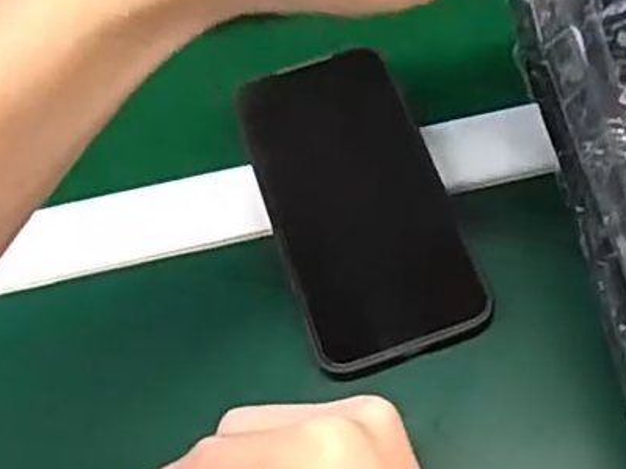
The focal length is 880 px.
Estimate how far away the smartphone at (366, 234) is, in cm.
39.7
